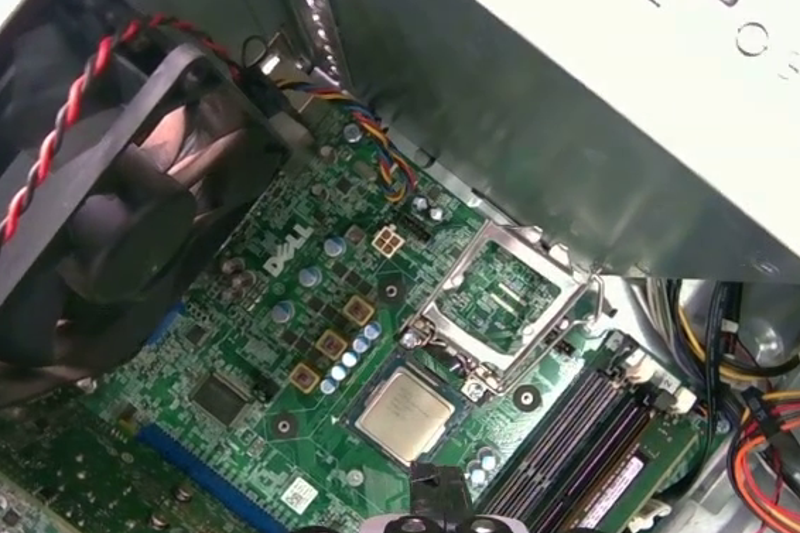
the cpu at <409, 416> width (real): 3.4 centimetres
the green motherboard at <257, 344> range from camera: 24.3 centimetres
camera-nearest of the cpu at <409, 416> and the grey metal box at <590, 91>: the grey metal box
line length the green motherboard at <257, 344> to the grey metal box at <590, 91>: 18.4 centimetres
